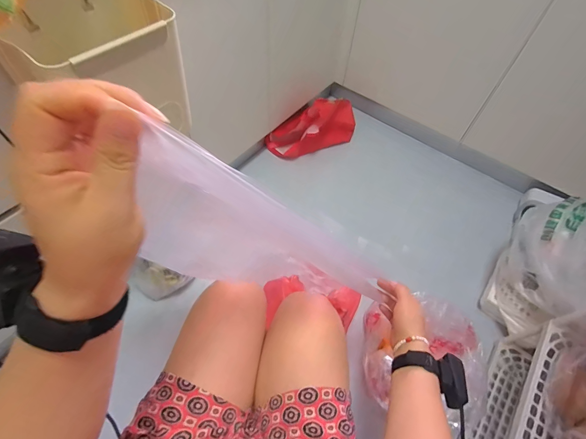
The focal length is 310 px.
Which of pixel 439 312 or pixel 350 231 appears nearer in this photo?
pixel 439 312

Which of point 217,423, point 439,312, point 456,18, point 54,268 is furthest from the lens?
point 456,18

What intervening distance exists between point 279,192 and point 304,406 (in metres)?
1.041

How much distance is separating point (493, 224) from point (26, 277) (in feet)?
4.834

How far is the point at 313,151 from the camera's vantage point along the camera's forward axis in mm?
1376

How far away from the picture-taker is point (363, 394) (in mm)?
830

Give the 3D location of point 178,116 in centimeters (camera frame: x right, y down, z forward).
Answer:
(-22.9, -20.7, 62.0)

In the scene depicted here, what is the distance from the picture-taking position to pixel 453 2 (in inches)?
43.86

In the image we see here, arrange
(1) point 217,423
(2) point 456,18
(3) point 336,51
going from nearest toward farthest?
(1) point 217,423, (2) point 456,18, (3) point 336,51

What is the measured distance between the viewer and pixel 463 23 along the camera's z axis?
1.137 meters

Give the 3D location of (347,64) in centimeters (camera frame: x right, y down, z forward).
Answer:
(24.3, -69.4, 137.9)

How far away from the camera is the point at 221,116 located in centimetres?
103.5

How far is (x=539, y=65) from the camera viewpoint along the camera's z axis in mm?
1075

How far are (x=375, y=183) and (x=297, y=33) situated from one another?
28.51 inches

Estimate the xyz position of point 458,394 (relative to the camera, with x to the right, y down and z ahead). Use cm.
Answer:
(23.7, 25.1, 44.2)

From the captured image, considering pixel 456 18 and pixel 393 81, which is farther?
pixel 393 81

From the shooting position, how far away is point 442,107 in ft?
4.314

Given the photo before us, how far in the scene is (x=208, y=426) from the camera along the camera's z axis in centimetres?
42.7

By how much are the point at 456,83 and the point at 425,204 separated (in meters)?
0.497

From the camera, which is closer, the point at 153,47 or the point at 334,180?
the point at 153,47

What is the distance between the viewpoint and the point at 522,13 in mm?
1028

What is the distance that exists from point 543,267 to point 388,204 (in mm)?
647

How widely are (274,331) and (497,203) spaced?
3.905 feet
